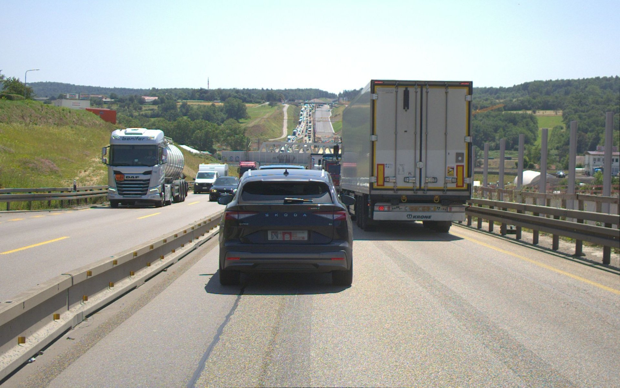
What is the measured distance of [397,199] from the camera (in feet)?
91.2

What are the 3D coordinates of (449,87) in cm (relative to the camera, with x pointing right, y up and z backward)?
(355, 256, -2778)

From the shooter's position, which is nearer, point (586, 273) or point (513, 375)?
point (513, 375)

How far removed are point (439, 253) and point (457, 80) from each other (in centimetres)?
671

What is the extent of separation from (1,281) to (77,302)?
5021mm

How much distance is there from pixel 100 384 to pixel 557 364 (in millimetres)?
3748

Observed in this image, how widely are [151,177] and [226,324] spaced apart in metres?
40.9

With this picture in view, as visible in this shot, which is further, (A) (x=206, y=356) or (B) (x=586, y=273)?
(B) (x=586, y=273)

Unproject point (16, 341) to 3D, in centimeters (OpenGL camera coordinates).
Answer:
(-224, -115, -850)

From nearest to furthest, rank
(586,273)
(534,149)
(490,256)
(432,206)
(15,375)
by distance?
(15,375) → (586,273) → (490,256) → (432,206) → (534,149)

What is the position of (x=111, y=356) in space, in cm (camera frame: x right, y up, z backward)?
(-167, -140, -941)

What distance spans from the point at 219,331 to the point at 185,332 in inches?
13.3

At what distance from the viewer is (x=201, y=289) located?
14809 mm

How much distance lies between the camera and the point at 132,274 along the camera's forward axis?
46.9 feet

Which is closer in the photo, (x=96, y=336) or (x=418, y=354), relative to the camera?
(x=418, y=354)

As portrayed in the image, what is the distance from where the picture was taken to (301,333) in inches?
430

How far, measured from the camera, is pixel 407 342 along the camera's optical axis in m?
10.3

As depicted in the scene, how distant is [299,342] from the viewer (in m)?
10.2

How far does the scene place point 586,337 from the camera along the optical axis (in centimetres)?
1072

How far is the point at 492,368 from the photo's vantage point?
29.2 feet

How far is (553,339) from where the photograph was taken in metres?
10.5

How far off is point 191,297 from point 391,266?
5676mm

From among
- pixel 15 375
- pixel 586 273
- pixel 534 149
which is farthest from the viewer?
pixel 534 149
